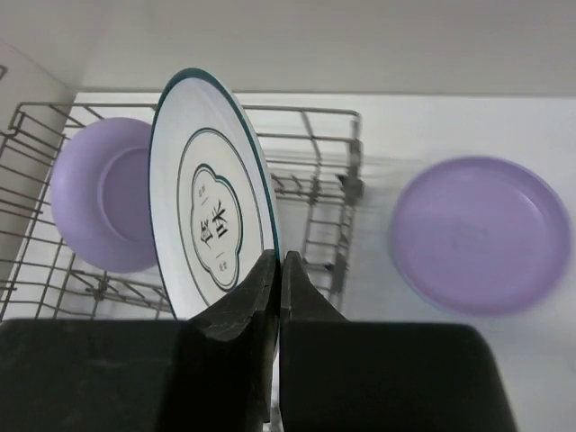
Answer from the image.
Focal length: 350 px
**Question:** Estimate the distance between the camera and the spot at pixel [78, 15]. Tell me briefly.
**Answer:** I'd say 490 mm.

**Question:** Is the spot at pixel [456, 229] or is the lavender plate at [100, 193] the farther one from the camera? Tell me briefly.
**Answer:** It's the spot at pixel [456, 229].

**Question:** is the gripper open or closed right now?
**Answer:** Closed, on the white plate's edge

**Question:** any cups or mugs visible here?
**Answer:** No, none visible

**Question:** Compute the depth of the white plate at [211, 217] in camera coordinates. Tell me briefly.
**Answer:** 208 mm or so.

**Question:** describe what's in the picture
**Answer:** A dark gripper holds a white plate with a dark teal rim and printed design in front of a wire dish rack containing a purple dish, with another purple plate on the white surface to the right.

